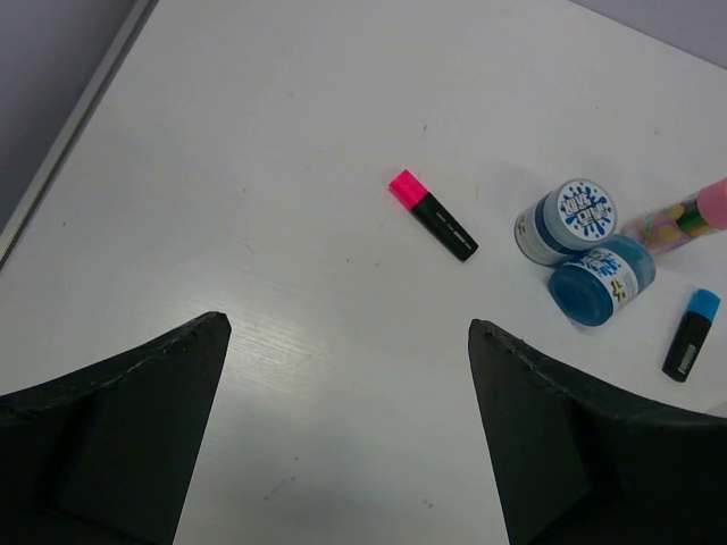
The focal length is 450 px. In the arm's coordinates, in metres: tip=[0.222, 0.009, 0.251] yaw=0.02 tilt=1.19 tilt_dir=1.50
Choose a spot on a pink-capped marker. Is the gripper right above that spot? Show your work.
Pink-capped marker: at (407, 187)
Going straight down, the gripper lands at: (294, 377)
Error right in the picture ≈ 0.097 m
Error up in the picture ≈ 0.177 m
Picture right, in the arm's axes = (cos(yaw), sin(yaw)) = (cos(0.02), sin(0.02)) = (1.000, 0.020)
Picture up, in the arm's axes = (-sin(yaw), cos(yaw)) = (-0.020, 1.000)
Move = error right × picture right + error up × picture up = 0.097 × (1.000, 0.020) + 0.177 × (-0.020, 1.000) = (0.093, 0.179) m
Target = tip + move = (0.222, 0.009) + (0.093, 0.179) = (0.315, 0.188) m
Length of the move = √(0.093² + 0.179²) = 0.202 m
Lined up (within 0.02 m)? 0.202 ≥ 0.02, so no
